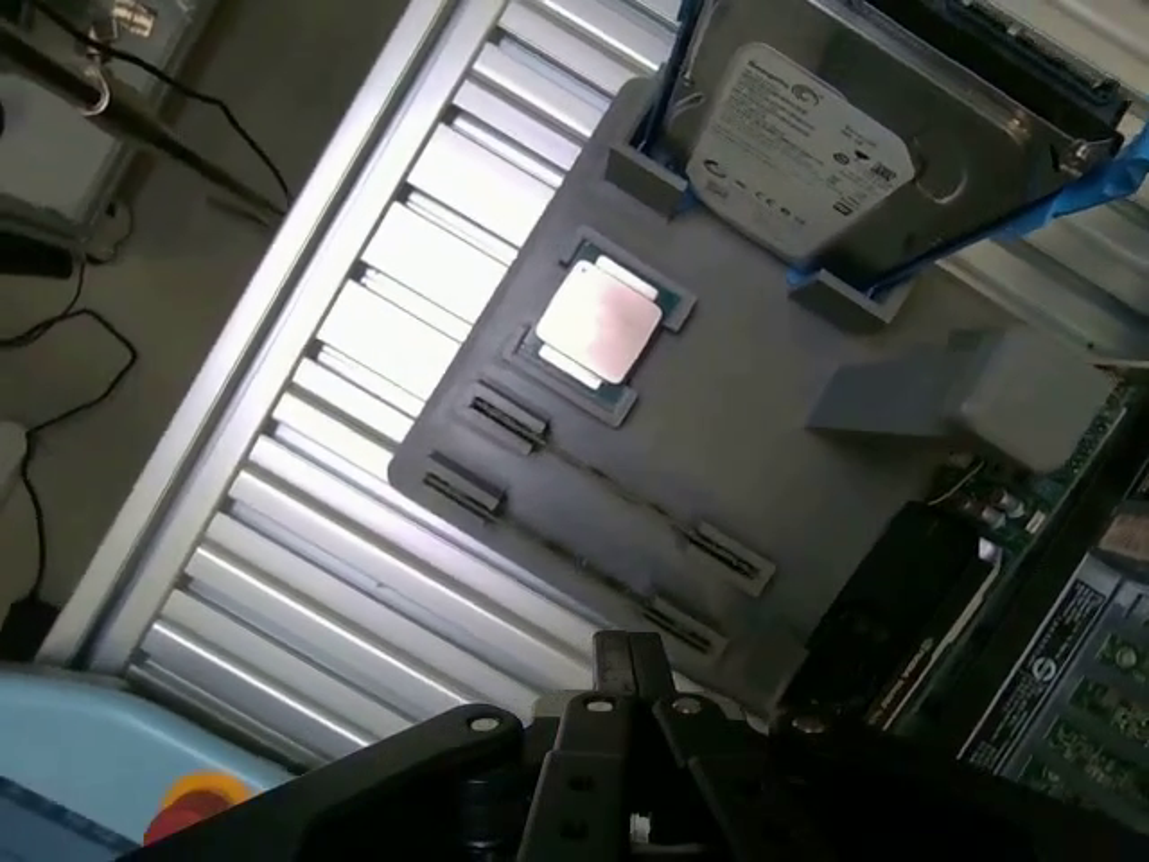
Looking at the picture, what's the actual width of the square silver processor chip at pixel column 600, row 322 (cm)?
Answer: About 4.2 centimeters, judging by the image.
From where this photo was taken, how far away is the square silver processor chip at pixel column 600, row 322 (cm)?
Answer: Looks like 29.0 centimeters.
